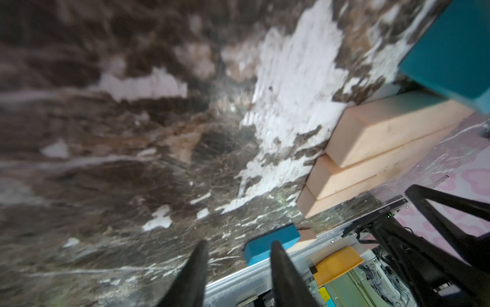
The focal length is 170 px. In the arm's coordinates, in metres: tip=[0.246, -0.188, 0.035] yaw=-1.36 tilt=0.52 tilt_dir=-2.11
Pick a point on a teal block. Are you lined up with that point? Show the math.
Teal block: at (257, 247)
Going straight down, the gripper lands at: (225, 210)
Error right in the image: about 0.026 m
Error up in the image: about -0.081 m
Image right, in the arm's axes = (cos(yaw), sin(yaw)) = (cos(-1.36), sin(-1.36)) = (0.209, -0.978)
Image up, in the arm's axes = (-sin(yaw), cos(yaw)) = (0.978, 0.209)
Move = error right * image right + error up * image up = 0.026 * (0.209, -0.978) + (-0.081) * (0.978, 0.209) = (-0.074, -0.042) m
Target = tip + move = (0.246, -0.188) + (-0.074, -0.042) = (0.172, -0.230) m
Distance to move = sqrt((-0.074)^2 + (-0.042)^2) = 0.085 m
Lined up (within 0.02 m)? 0.085 >= 0.02, so no
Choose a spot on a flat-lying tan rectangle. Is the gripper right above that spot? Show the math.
Flat-lying tan rectangle: at (376, 126)
Going straight down, the gripper lands at: (225, 210)
Error right in the image: about 0.074 m
Error up in the image: about 0.053 m
Image right, in the arm's axes = (cos(yaw), sin(yaw)) = (cos(-1.36), sin(-1.36)) = (0.209, -0.978)
Image up, in the arm's axes = (-sin(yaw), cos(yaw)) = (0.978, 0.209)
Move = error right * image right + error up * image up = 0.074 * (0.209, -0.978) + 0.053 * (0.978, 0.209) = (0.067, -0.061) m
Target = tip + move = (0.246, -0.188) + (0.067, -0.061) = (0.313, -0.249) m
Distance to move = sqrt(0.067^2 + (-0.061)^2) = 0.091 m
Lined up (within 0.02 m)? 0.091 >= 0.02, so no
